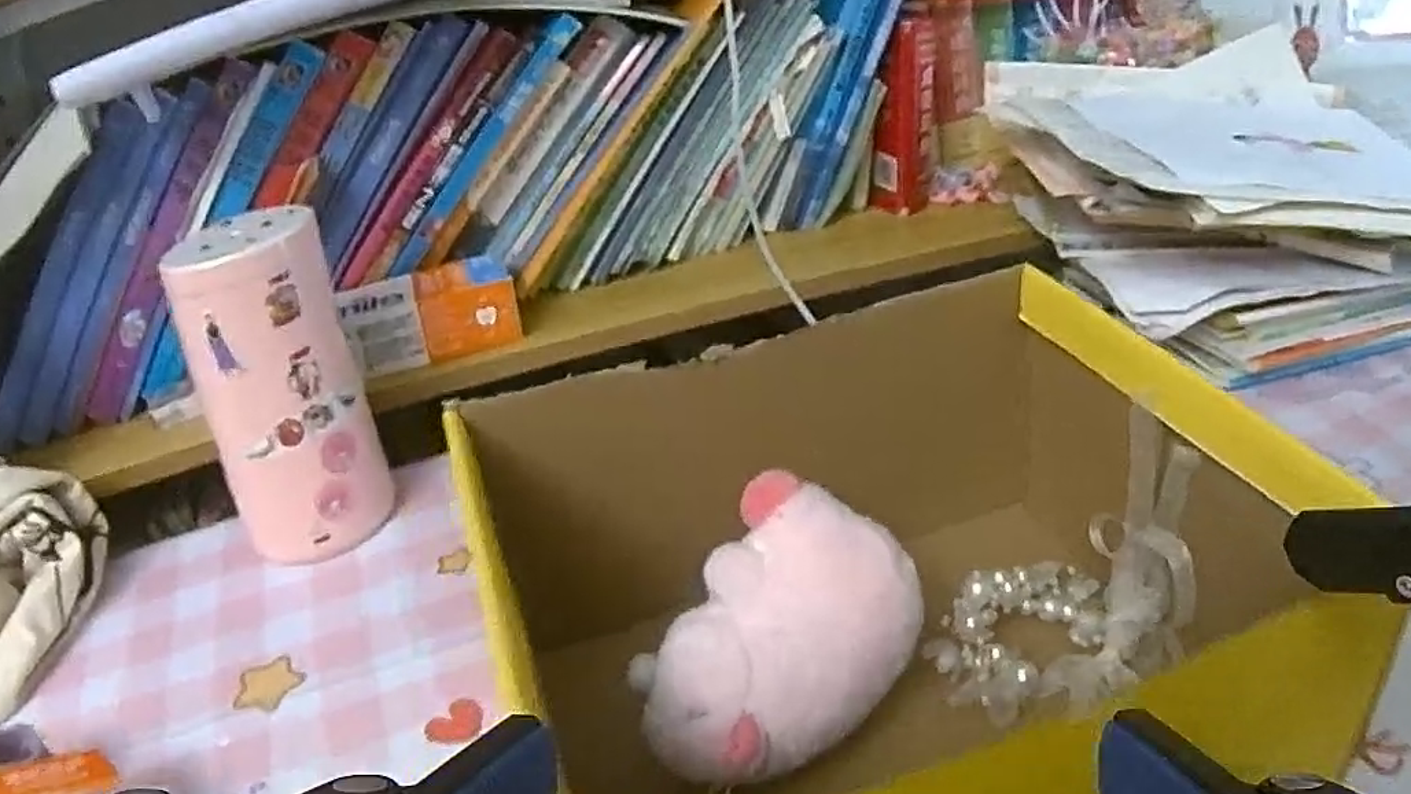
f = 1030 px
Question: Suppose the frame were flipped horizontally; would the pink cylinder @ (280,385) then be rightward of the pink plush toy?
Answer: yes

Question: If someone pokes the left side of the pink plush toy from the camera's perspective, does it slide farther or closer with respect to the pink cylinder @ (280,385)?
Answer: farther

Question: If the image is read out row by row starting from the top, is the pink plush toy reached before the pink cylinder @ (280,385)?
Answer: no

